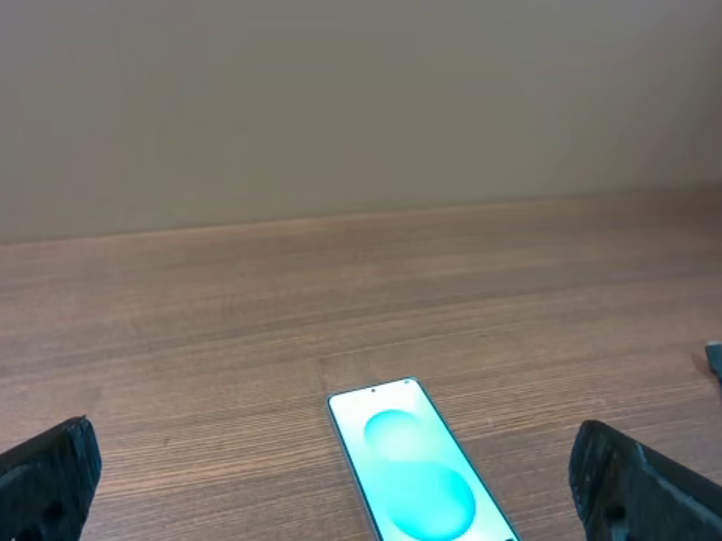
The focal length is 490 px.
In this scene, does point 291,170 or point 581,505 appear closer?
point 581,505

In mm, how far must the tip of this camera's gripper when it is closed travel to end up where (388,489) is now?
205

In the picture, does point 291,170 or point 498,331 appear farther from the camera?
point 291,170

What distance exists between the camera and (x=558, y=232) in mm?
612

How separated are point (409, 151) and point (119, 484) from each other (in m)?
0.490

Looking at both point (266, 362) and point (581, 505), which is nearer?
point (581, 505)

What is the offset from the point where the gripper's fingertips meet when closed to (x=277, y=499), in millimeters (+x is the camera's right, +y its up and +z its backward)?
(-43, -98, -182)

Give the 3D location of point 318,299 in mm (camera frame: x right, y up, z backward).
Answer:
(-41, -28, -464)

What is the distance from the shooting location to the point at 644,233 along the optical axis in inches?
24.14

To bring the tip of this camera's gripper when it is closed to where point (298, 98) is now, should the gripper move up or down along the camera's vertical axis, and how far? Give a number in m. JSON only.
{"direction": "up", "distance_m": 0.232}

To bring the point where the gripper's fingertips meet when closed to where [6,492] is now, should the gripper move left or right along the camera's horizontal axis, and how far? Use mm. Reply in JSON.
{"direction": "left", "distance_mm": 46}

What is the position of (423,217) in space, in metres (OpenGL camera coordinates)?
(0.081, 0.070, -0.641)

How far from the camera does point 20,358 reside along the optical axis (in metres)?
0.375

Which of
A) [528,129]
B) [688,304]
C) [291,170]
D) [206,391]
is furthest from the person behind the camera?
[528,129]

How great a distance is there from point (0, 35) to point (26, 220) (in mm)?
196

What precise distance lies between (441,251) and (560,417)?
252mm

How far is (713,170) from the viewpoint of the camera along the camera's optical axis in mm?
772

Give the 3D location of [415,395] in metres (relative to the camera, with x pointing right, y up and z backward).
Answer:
(0.038, -0.088, -0.342)

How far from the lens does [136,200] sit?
1.863ft

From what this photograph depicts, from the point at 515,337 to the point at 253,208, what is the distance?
355 millimetres

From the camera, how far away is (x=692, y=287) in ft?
1.635

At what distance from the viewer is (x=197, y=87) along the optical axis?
1.727 feet

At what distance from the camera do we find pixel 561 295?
0.480 metres

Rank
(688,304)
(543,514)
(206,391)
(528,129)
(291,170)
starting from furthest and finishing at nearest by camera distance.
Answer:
(528,129), (291,170), (688,304), (206,391), (543,514)

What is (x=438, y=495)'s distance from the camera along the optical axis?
0.903 ft
